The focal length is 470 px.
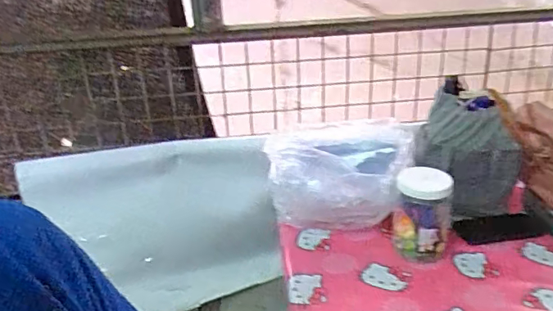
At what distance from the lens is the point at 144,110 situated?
1054 mm

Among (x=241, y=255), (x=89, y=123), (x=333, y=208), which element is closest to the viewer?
(x=333, y=208)

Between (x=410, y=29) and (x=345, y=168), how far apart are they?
0.37 meters

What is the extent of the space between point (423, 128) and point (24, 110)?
2.782 feet

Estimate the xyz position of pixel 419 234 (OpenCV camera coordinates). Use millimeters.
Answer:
(264, 145, 864)

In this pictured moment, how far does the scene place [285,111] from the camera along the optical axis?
107.1 centimetres

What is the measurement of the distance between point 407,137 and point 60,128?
29.29 inches

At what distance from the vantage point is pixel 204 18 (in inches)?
37.67

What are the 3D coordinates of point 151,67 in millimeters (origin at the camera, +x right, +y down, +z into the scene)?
(-269, -190, 1028)

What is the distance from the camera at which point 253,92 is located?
3.430 feet

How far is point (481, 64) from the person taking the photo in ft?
3.52

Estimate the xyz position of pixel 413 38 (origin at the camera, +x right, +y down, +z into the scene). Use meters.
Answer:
(0.304, -0.261, 1.039)

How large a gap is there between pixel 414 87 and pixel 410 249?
0.40 metres

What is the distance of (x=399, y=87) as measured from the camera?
108.2 cm

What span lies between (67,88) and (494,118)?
0.89 meters

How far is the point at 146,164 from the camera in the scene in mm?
1064

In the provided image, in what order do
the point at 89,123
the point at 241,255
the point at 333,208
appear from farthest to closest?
the point at 241,255
the point at 89,123
the point at 333,208

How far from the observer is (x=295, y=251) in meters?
0.93

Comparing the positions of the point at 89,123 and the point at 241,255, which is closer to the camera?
the point at 89,123

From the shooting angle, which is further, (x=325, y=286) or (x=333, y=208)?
(x=333, y=208)

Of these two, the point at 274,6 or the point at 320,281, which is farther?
the point at 274,6

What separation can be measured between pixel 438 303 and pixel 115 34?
822 millimetres

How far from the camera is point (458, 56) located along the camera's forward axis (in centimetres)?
106.5
